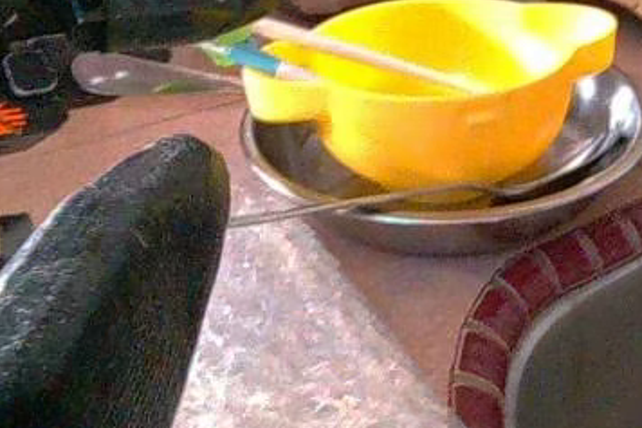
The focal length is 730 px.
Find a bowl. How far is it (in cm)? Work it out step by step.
Location: (404, 132)
Edge pixels: (246, 93), (570, 93)
Apparent size = 570 − 246 = 324 px
True size ≈ 11.7 cm
Depth = focal length × true size ÷ apparent size = 730 × 11.7 ÷ 324 = 26.4 cm
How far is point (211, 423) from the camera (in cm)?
17.8
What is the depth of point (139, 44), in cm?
22.2
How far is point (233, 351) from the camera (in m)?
0.200
